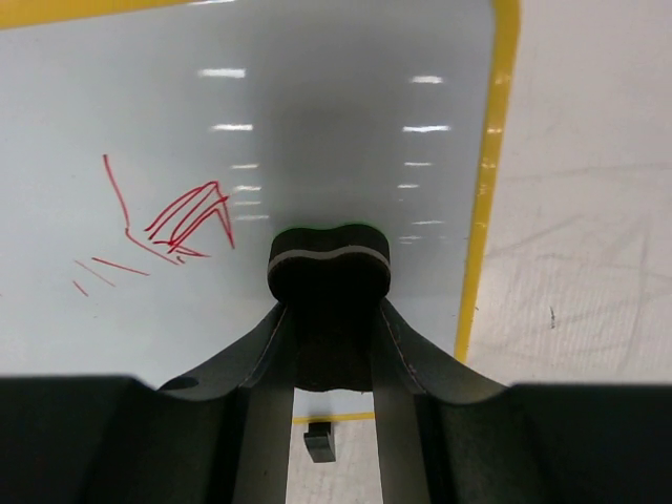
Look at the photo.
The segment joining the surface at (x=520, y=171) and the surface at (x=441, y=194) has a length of 13.9 centimeters.
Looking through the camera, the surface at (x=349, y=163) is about 12.7 centimeters away.
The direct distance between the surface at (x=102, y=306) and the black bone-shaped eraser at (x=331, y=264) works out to 9.7 centimeters.
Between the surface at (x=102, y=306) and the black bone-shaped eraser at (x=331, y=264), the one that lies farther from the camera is the surface at (x=102, y=306).
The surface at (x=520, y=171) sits 24.7 centimeters from the camera.
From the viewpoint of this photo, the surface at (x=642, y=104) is 24.0 centimeters away.
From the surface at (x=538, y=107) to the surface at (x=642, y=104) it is 6.0 centimeters.
